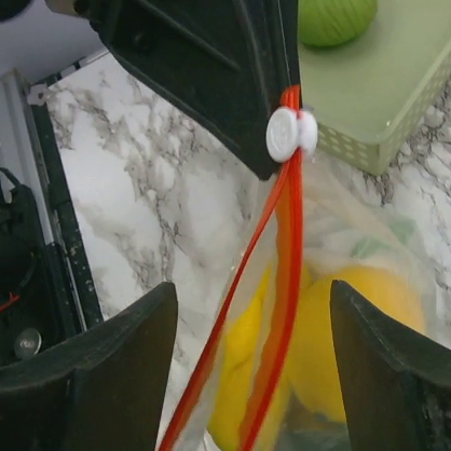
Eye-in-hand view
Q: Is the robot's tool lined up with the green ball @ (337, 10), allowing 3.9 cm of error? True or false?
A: false
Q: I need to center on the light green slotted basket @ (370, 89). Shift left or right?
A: right
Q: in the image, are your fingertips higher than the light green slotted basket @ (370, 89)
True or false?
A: false
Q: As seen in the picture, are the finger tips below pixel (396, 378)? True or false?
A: false
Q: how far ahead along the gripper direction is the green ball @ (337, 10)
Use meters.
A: ~0.33 m
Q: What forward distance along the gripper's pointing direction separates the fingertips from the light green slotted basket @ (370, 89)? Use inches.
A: ~12 in
